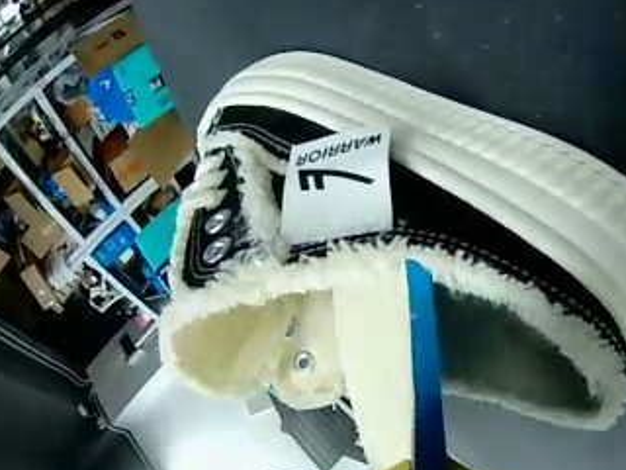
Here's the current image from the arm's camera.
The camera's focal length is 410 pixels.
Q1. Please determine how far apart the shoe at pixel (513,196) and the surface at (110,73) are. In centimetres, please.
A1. Straight line: 144.0 cm.

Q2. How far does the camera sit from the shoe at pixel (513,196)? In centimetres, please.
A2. Close to 9.3 cm.

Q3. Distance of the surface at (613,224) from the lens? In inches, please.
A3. Roughly 3.2 in.

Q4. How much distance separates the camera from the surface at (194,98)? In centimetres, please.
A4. I'd estimate 40.2 cm.

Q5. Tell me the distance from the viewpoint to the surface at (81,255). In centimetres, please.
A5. Somewhere near 255.9 cm.

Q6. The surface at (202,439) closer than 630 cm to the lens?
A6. Yes.

